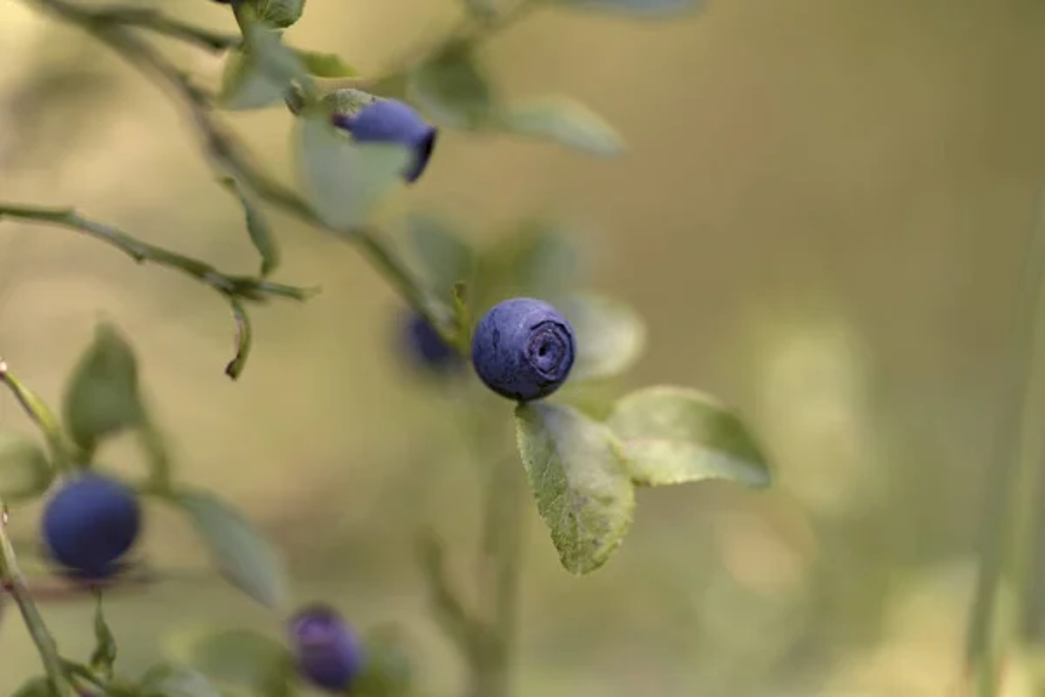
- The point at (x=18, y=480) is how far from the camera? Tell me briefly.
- Measured from the camera, the point at (x=18, y=480) is 15.6 centimetres away.
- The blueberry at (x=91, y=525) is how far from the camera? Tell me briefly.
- Measured from the camera, the blueberry at (x=91, y=525) is 15.8 centimetres away.
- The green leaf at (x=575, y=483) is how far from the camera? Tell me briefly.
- Measured from the camera, the green leaf at (x=575, y=483) is 13.4 centimetres away.
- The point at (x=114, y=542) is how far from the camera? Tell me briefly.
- Measured from the camera, the point at (x=114, y=542) is 16.1 centimetres away.
